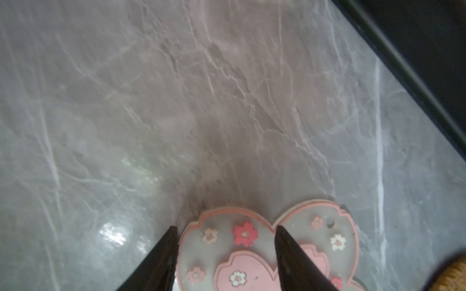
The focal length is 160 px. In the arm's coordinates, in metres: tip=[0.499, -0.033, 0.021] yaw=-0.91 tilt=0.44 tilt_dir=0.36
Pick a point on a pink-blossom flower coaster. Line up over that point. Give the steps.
Pink-blossom flower coaster: pixel (227, 247)
Spot straight below the gripper: (224, 230)
Gap right in the image ≈ 0.002 m
Gap up in the image ≈ -0.010 m
Image right, in the arm's axes = (cos(yaw), sin(yaw)) = (cos(-0.91), sin(-0.91)) = (0.614, -0.790)
Image up, in the arm's axes = (-sin(yaw), cos(yaw)) = (0.790, 0.614)
Move = gap right * image right + gap up * image up = 0.002 * (0.614, -0.790) + (-0.010) * (0.790, 0.614) = (-0.007, -0.008) m
New position = tip + move = (0.499, -0.033) + (-0.007, -0.008) = (0.492, -0.041) m
Distance to move = sqrt((-0.007)^2 + (-0.008)^2) = 0.011 m
Lined up already (within 0.02 m)? 0.011 < 0.02, so yes
